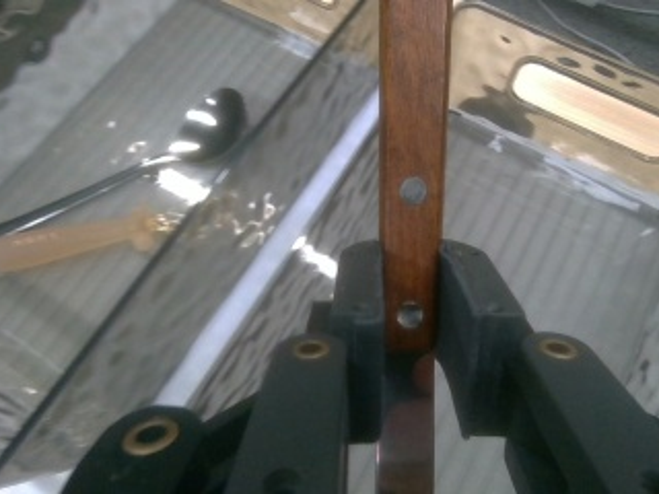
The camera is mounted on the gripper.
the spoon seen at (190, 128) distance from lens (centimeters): 25
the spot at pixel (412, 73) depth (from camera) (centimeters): 8
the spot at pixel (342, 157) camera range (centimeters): 26
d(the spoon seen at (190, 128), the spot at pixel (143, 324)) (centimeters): 12
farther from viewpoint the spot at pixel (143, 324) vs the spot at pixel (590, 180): spot at pixel (590, 180)
